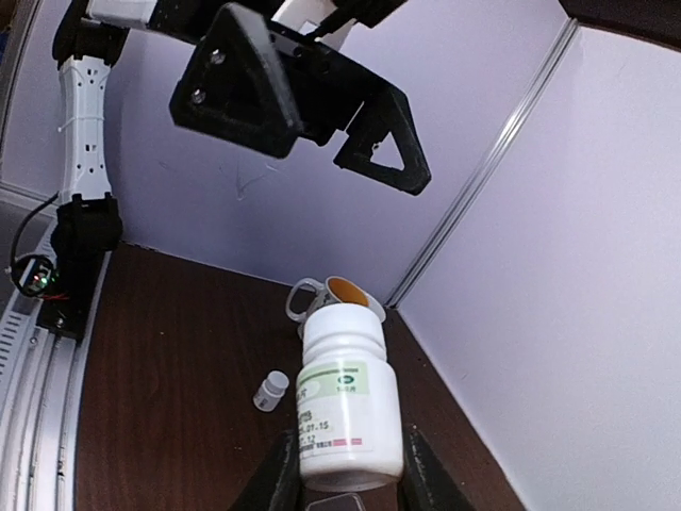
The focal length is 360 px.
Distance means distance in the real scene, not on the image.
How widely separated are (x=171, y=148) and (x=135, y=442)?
1.583ft

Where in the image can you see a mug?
(334, 295)

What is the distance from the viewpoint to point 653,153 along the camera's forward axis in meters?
0.525

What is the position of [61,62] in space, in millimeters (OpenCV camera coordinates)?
(-368, -247, 320)

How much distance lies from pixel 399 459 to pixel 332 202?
0.716 metres

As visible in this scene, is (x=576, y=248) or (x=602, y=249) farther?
(x=576, y=248)

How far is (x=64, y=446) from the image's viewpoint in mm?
254

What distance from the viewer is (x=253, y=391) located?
0.481 m

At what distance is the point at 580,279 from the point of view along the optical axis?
2.017 ft

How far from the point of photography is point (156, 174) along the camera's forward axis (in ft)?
1.942

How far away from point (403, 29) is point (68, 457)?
32.63 inches

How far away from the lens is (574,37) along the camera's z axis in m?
0.719

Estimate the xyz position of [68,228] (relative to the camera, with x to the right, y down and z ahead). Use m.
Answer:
(-0.340, -0.030, 0.353)

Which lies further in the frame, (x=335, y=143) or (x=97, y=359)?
(x=335, y=143)

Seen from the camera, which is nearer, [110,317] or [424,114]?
[110,317]

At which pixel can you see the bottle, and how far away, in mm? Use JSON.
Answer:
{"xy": [347, 402], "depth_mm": 82}

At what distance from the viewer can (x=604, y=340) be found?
1.771 ft

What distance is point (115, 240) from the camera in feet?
1.315

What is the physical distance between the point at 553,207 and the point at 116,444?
0.870 m
